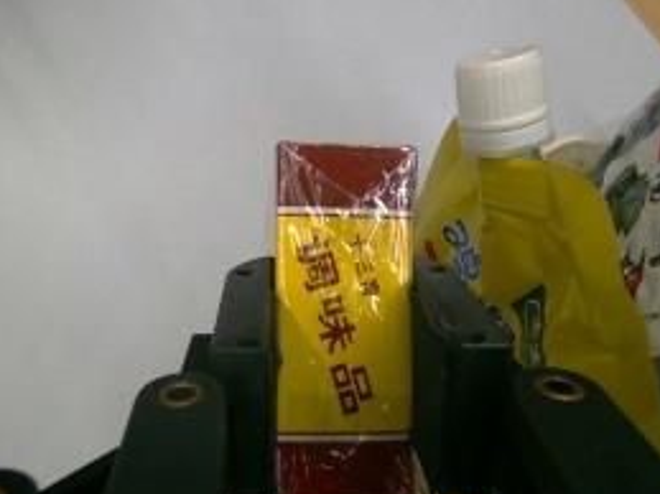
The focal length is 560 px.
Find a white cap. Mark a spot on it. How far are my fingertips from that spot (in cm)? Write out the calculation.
Where the fingertips would meet: pixel (330, 295), depth ≈ 11.2 cm
White cap: pixel (503, 118), depth ≈ 12.3 cm
Ahead = object depth - fingertip depth = 12.3 - 11.2 = 1.1 cm
Right of the fingertips ≈ 4.0 cm
Down from the fingertips ≈ -3.9 cm
Distance = √(ahead² + right² + down²) = √(1.1² + 4.0² + (-3.9)²) = 5.7 cm
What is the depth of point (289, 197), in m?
0.09
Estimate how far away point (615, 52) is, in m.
0.38
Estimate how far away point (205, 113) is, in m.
0.34
